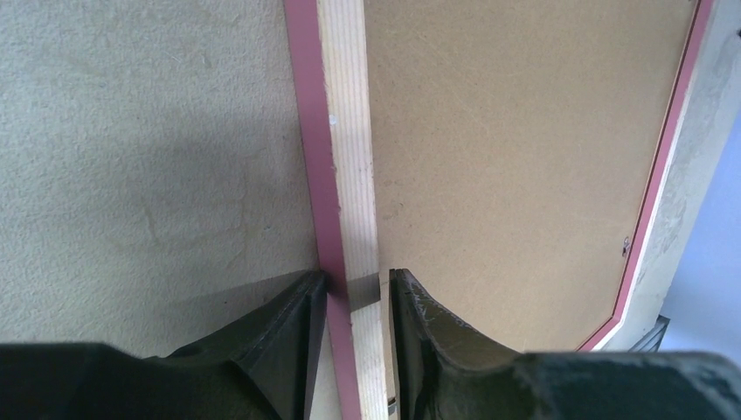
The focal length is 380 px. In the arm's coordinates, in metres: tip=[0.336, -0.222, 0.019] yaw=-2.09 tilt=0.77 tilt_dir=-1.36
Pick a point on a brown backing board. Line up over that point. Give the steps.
Brown backing board: at (521, 87)
Going straight down, the gripper lands at: (356, 277)
Gap right in the picture ≈ 0.100 m
Gap up in the picture ≈ 0.070 m
Picture right, in the arm's axes = (cos(yaw), sin(yaw)) = (cos(-2.09), sin(-2.09)) = (-0.496, -0.868)
Picture up, in the arm's axes = (-sin(yaw), cos(yaw)) = (0.868, -0.496)
Move = gap right × picture right + gap up × picture up = 0.100 × (-0.496, -0.868) + 0.070 × (0.868, -0.496) = (0.011, -0.122) m
New position = tip + move = (0.336, -0.222) + (0.011, -0.122) = (0.347, -0.344) m
Length of the move = √(0.011² + (-0.122)²) = 0.122 m
Already lined up (within 0.02 m)? 0.122 ≥ 0.02, so no
